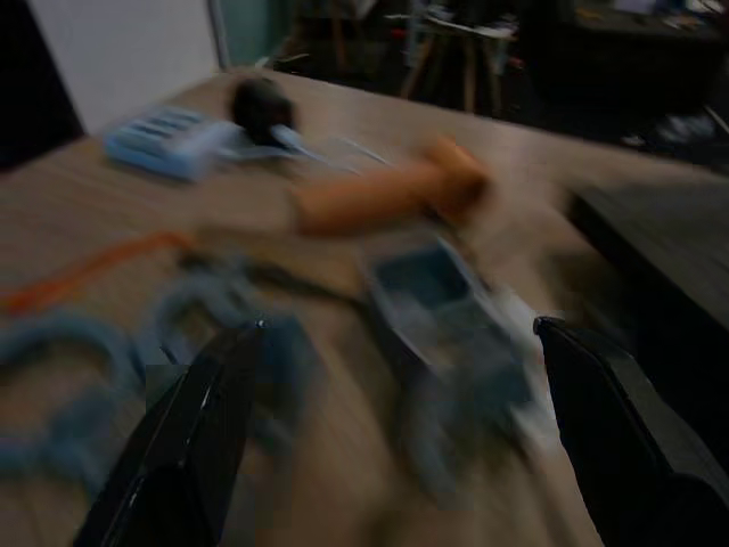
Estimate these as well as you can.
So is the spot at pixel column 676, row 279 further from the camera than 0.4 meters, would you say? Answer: No.
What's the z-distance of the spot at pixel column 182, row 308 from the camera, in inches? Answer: Approx. 10.5 inches.
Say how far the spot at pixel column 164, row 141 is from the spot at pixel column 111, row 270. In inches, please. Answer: Approx. 6.1 inches.
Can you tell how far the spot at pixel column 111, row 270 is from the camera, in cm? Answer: Approx. 30.1 centimeters.
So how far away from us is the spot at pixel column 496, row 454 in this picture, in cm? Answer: Approx. 20.4 centimeters.
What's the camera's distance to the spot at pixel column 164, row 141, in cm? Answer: Approx. 40.6 centimeters.
